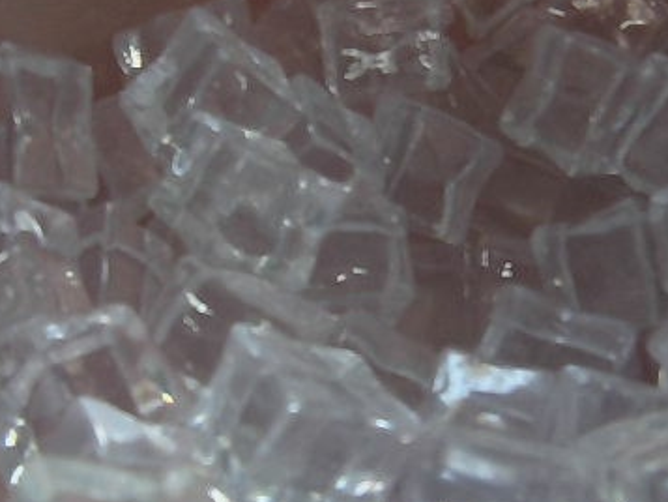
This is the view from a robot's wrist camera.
- deeper object, point x=264, y=83 vs point x=223, y=435: point x=264, y=83
- camera range to point x=232, y=366: 4.9 in
- camera range to point x=545, y=242: 6.7 in
- point x=208, y=169 depth (from camera): 6.4 in
- camera range to point x=14, y=126: 6.0 in
